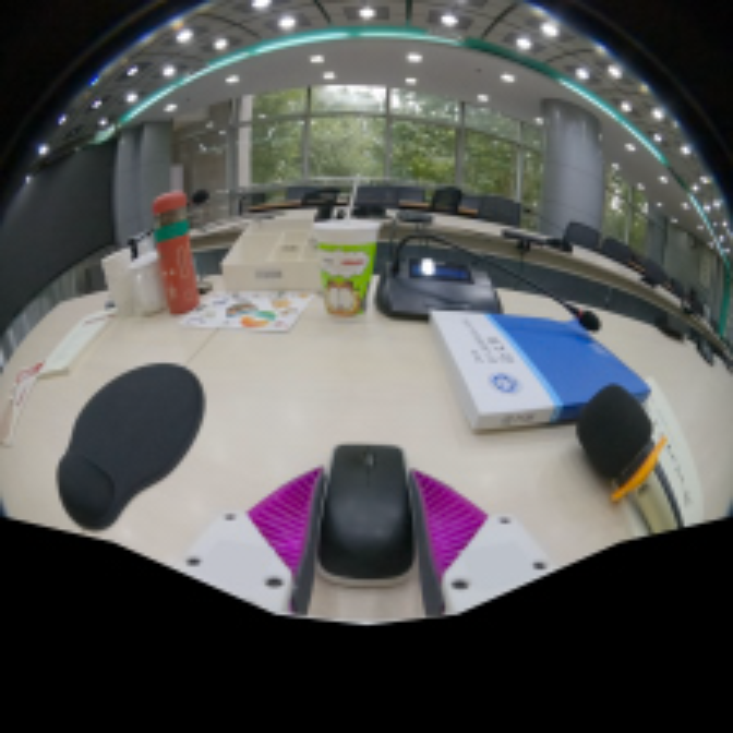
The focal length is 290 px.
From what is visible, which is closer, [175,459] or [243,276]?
[175,459]

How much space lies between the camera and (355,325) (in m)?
0.400

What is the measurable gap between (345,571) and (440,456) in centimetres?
12.6

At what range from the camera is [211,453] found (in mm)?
210

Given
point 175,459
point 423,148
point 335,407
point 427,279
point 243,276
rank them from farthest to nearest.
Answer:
1. point 423,148
2. point 243,276
3. point 427,279
4. point 335,407
5. point 175,459

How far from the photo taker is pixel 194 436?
0.220m

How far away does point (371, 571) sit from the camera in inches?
4.78

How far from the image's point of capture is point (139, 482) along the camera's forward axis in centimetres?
16.5

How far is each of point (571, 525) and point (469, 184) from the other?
18.214 ft

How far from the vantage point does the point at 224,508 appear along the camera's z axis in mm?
170

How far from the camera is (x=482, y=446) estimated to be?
0.748 feet

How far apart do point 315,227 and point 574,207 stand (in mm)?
3915

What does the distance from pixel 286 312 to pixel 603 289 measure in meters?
2.917

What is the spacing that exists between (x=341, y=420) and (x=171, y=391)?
0.639 feet

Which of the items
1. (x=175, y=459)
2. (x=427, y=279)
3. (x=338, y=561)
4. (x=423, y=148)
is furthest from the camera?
(x=423, y=148)

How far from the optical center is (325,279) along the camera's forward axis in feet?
1.211

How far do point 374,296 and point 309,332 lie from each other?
13.1 cm

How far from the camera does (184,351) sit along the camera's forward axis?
1.100ft

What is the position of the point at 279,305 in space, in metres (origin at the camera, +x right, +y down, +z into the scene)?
(-0.143, -0.098, 0.448)

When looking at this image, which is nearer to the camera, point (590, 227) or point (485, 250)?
point (485, 250)

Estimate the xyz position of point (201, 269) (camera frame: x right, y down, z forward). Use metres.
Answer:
(-1.390, -0.802, 2.014)

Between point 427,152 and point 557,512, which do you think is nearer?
point 557,512

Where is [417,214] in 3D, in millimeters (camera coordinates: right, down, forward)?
(285, -860, 1453)
